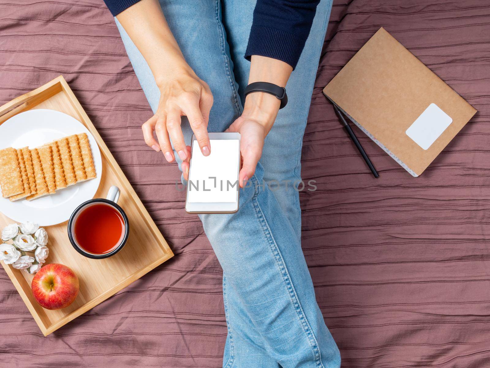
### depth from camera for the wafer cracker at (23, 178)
696 millimetres

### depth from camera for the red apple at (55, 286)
684 millimetres

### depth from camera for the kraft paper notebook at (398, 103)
787 millimetres

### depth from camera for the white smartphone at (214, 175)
575 millimetres

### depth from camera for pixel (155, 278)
777 millimetres

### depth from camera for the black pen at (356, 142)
797 millimetres

